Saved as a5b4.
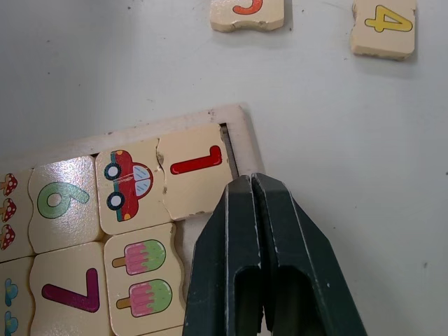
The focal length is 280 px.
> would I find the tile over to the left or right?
left
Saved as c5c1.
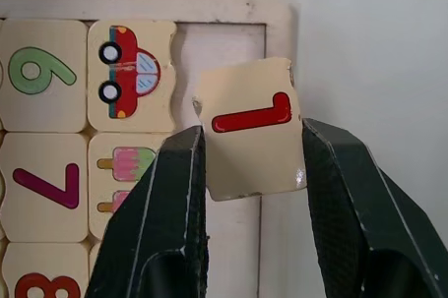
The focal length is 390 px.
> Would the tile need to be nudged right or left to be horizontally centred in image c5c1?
right
